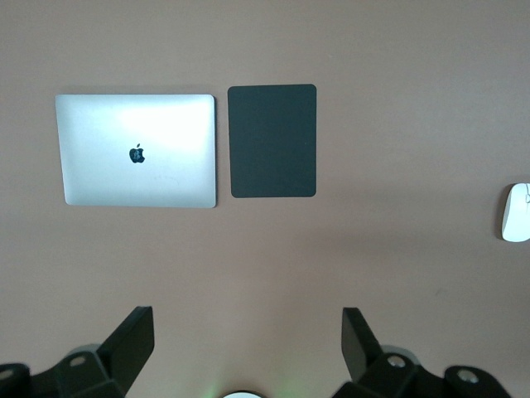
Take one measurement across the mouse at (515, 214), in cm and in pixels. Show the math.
True size ≈ 11.1 cm
Edges: (515, 184), (515, 241)
Size in the image = 241 − 184 = 57 px
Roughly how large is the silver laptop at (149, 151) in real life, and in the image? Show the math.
True size ≈ 30.3 cm
Edges: (60, 151), (214, 151)
Size in the image = 214 − 60 = 154 px
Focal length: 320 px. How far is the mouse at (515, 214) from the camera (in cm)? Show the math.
Distance = focal length × true size ÷ size in the image = 320 × 11.1 ÷ 57 = 62.3 cm
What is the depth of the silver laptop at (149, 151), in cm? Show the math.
Distance = focal length × true size ÷ size in the image = 320 × 30.3 ÷ 154 = 63.0 cm
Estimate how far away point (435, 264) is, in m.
0.639
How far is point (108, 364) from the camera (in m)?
0.112
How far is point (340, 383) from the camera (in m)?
0.692
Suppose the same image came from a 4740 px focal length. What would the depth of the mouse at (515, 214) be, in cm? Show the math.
Distance = focal length × true size ÷ size in the image = 4740 × 11.1 ÷ 57 = 923.1 cm
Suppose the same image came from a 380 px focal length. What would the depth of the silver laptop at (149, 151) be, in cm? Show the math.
Distance = focal length × true size ÷ size in the image = 380 × 30.3 ÷ 154 = 74.8 cm
